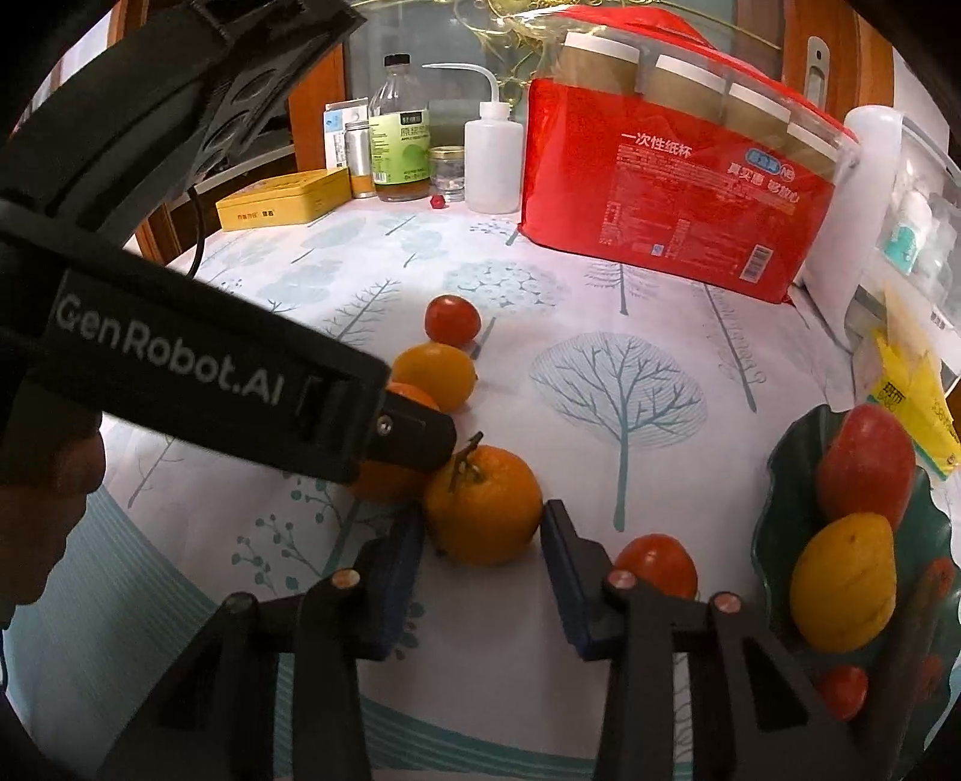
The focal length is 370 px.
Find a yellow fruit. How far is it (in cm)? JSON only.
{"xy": [432, 367], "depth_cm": 15.0}
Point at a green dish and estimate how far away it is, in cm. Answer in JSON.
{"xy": [788, 497], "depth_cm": 11.4}
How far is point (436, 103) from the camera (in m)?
0.324
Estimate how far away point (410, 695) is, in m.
0.090
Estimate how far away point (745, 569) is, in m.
0.115
